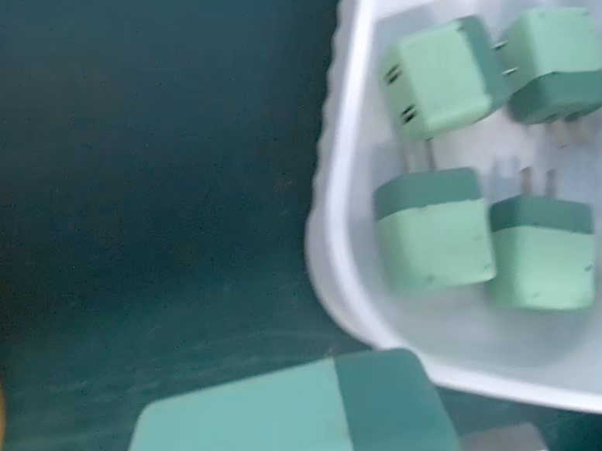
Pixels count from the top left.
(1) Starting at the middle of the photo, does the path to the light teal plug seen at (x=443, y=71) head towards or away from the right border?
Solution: towards
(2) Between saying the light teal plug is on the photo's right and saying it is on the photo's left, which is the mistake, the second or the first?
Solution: the second
